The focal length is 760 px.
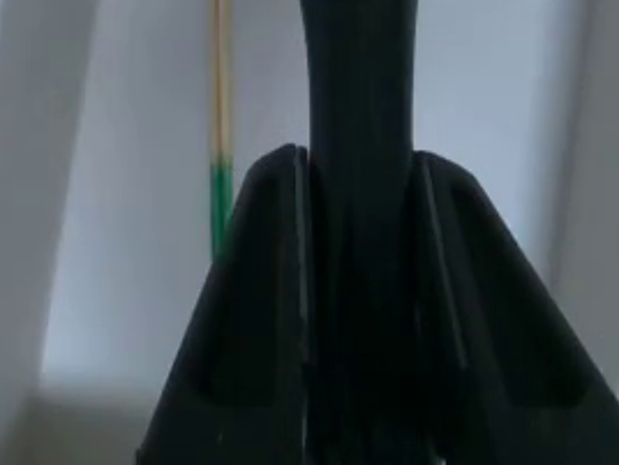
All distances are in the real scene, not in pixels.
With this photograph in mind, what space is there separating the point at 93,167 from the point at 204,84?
92 mm

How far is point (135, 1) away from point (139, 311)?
206 millimetres

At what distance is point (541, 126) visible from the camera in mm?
489

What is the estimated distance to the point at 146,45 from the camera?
498 millimetres

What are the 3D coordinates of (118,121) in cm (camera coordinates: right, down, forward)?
(-12.7, -7.5, 50.2)

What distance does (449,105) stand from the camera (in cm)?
48.8

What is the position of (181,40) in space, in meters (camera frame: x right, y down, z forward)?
(-0.086, -0.129, 0.500)

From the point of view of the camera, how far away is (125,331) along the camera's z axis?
50.5 cm

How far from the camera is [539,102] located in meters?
0.487

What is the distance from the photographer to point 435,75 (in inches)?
19.12

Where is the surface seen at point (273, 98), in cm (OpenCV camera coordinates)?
(-2.4, -9.1, 50.5)

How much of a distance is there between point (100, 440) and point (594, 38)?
0.401m

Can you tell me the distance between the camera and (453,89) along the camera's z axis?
1.596ft

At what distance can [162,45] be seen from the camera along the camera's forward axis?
1.638 ft

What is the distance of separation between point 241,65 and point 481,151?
16.9 centimetres

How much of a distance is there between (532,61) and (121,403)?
34.9 cm

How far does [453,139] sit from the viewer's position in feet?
1.613
